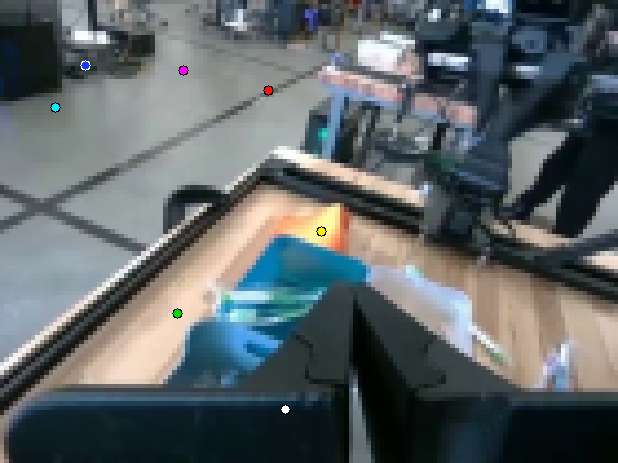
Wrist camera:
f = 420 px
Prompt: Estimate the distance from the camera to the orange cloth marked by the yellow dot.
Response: 0.59m

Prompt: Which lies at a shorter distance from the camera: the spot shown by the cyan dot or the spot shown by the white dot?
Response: The spot shown by the white dot

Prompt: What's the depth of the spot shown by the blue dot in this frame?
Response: 3.56m

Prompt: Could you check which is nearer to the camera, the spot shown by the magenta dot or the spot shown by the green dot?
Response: The spot shown by the green dot

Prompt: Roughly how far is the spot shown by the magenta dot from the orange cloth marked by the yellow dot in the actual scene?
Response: 4.14m

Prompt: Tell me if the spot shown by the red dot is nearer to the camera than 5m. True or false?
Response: True

